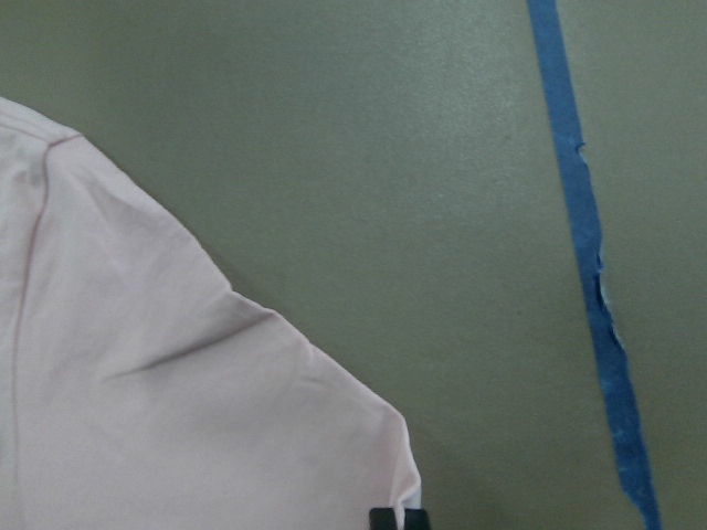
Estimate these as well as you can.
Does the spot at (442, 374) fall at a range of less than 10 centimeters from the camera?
no
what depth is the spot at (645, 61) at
Close to 18.4 centimeters.
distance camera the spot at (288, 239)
Depth: 19.1 centimeters.
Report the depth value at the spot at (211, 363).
Roughly 18.8 centimeters.
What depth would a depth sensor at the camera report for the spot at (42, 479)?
I'd estimate 18.8 centimeters.
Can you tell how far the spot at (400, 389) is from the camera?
About 17.8 centimeters.
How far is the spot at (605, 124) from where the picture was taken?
About 18.2 centimeters from the camera.
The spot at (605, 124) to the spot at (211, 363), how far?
It's about 16.7 centimeters.
